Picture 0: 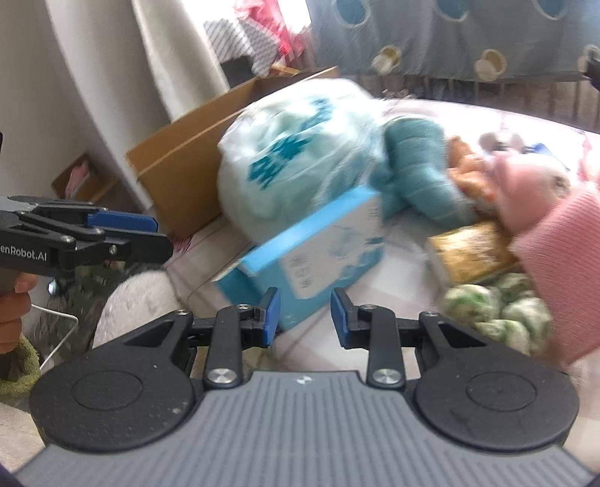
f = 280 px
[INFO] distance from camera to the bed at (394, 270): 0.240 meters
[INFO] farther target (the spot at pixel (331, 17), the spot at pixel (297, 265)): the spot at pixel (331, 17)
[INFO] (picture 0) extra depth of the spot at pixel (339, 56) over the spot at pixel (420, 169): 1.216 meters
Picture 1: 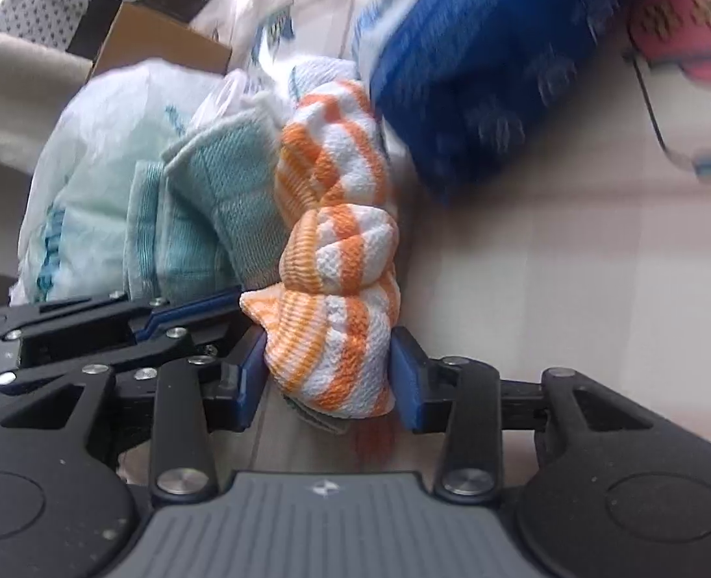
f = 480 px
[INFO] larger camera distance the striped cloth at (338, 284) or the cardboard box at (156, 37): the cardboard box
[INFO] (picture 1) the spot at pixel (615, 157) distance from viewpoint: 0.121 meters
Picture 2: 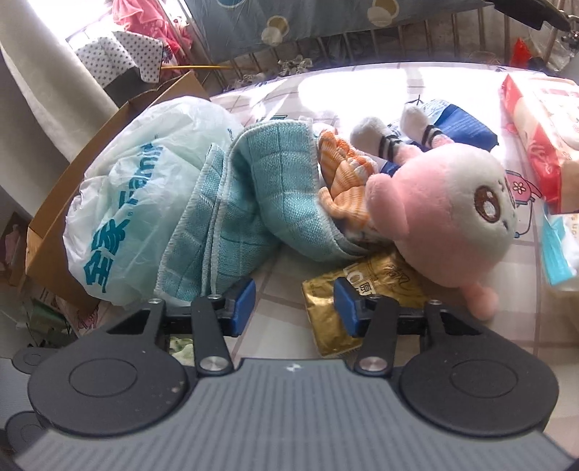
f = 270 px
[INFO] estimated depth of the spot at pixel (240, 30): 1.233 meters
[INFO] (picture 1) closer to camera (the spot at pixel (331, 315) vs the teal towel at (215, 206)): the spot at pixel (331, 315)
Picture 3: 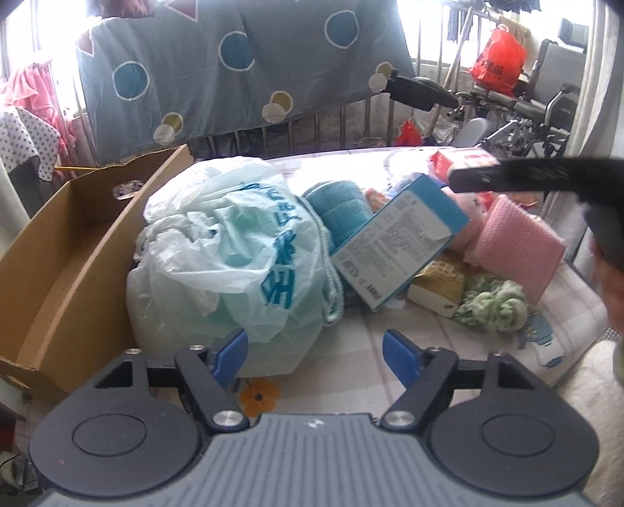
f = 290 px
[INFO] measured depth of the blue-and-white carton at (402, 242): 0.279 meters
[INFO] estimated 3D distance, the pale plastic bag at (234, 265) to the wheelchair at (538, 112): 1.222 meters
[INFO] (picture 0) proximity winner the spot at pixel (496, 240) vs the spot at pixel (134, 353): the spot at pixel (134, 353)
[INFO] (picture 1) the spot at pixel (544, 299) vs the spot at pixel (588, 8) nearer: the spot at pixel (588, 8)
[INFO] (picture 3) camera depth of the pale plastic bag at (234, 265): 0.194 meters
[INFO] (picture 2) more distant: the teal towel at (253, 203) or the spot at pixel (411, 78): the spot at pixel (411, 78)
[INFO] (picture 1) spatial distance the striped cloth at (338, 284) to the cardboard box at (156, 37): 0.366 meters
